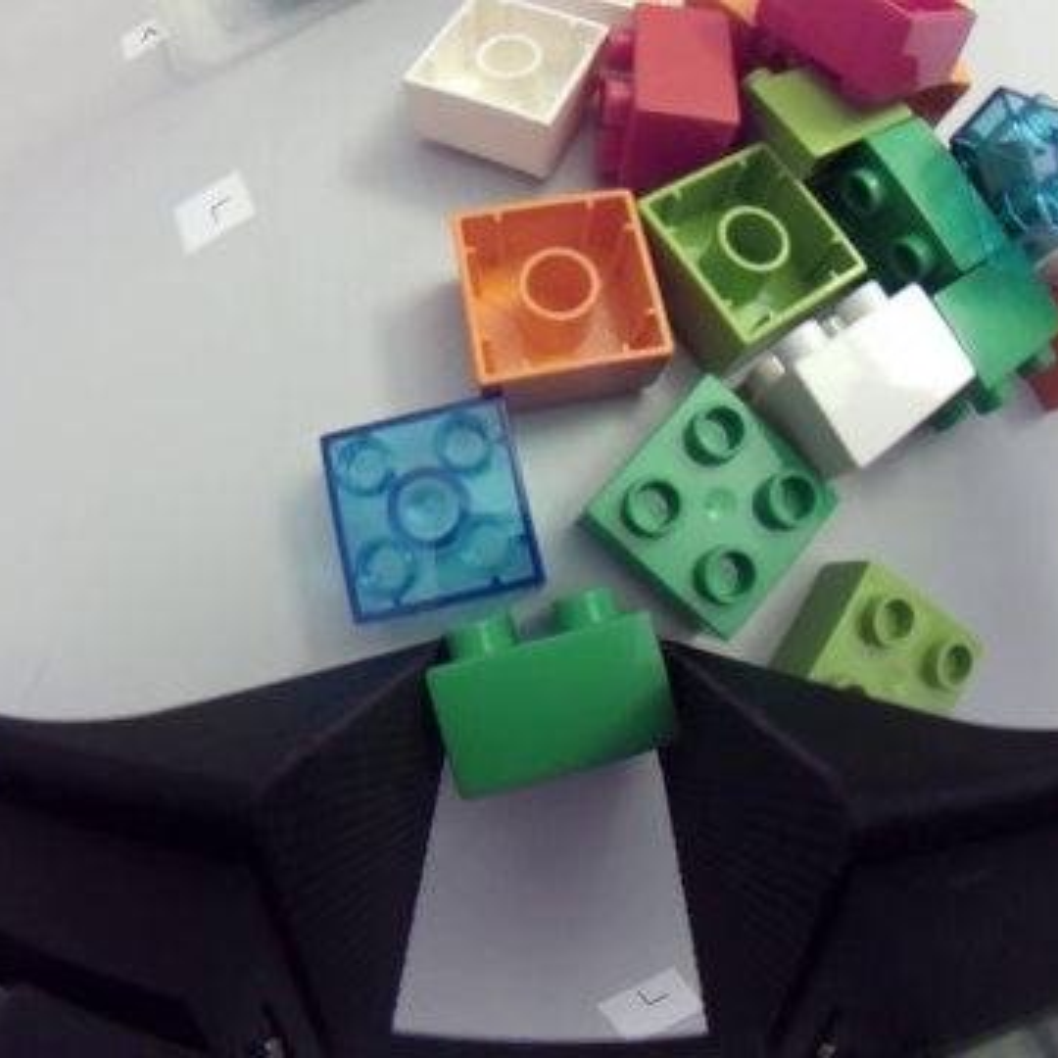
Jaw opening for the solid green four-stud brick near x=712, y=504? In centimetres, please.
3.1 centimetres
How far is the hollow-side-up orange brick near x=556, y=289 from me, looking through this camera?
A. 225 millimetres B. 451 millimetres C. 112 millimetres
C
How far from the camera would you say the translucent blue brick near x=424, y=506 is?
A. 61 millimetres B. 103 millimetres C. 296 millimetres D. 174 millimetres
B
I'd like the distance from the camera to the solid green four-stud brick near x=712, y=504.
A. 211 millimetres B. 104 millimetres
B
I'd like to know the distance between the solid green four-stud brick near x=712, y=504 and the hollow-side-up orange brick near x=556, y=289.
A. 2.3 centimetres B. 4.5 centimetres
B
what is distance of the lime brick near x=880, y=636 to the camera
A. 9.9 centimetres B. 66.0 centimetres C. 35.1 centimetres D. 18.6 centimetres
A
